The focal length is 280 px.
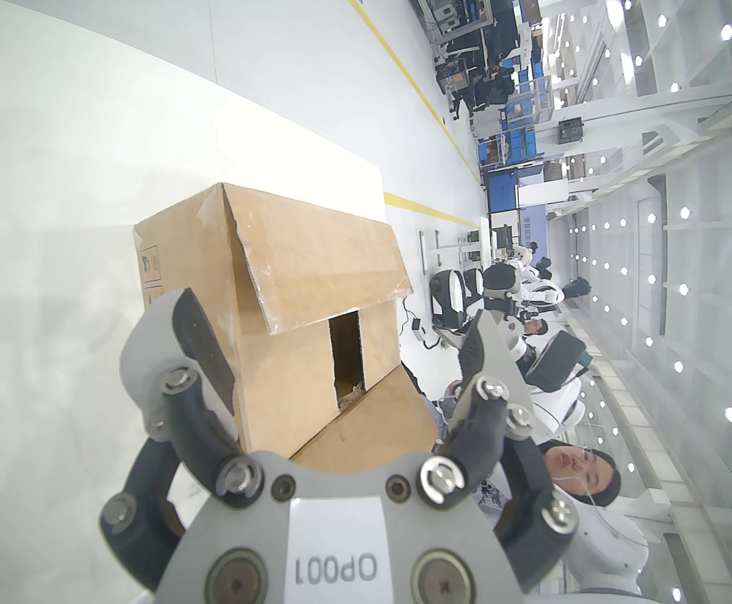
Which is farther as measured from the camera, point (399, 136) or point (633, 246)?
point (633, 246)

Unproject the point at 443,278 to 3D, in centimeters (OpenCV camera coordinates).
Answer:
(118.2, -25.3, 338.2)

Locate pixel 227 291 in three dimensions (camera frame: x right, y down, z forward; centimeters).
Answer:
(-8.9, -0.5, 20.1)

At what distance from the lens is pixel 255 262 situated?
201 mm

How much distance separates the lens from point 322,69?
1.639m

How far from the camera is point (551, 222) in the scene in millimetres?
6737

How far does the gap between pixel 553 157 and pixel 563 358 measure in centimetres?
805.0

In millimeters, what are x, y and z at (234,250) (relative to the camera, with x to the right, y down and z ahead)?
(-83, -35, 200)

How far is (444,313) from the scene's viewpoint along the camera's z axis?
3369 mm

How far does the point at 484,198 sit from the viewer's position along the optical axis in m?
7.463

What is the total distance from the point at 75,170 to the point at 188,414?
1.019ft

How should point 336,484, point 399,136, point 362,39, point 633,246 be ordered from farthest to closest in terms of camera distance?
1. point 633,246
2. point 399,136
3. point 362,39
4. point 336,484

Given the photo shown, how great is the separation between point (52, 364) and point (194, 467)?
0.272m

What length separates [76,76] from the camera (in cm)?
23.1

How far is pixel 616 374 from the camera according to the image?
569.6 cm

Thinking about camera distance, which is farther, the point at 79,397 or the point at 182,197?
the point at 182,197

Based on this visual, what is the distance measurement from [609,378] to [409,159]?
6.655m

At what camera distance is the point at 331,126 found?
1709 millimetres

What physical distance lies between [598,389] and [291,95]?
7.793m

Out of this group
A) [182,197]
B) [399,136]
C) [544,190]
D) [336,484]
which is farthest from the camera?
[544,190]

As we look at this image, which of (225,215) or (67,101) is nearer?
(225,215)

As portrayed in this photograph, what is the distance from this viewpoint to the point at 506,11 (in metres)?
3.542

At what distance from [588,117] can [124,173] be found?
781.9 centimetres
